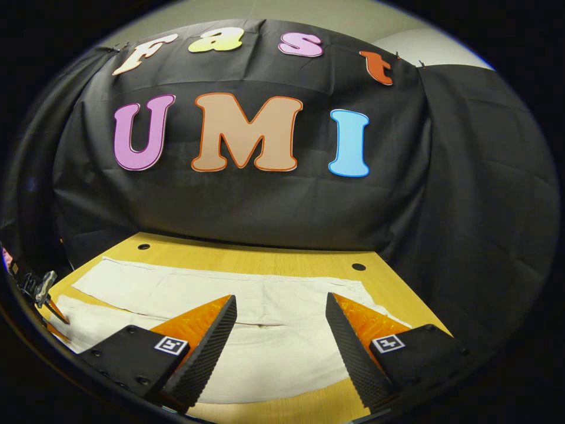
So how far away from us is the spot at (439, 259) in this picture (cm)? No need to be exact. 51 centimetres
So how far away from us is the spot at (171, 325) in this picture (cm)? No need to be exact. 8 centimetres
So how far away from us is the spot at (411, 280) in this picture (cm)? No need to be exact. 60 centimetres
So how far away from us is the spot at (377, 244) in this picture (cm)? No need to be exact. 60 centimetres
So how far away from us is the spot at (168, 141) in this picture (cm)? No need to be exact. 44 centimetres
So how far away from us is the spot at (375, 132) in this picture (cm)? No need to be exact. 44 centimetres
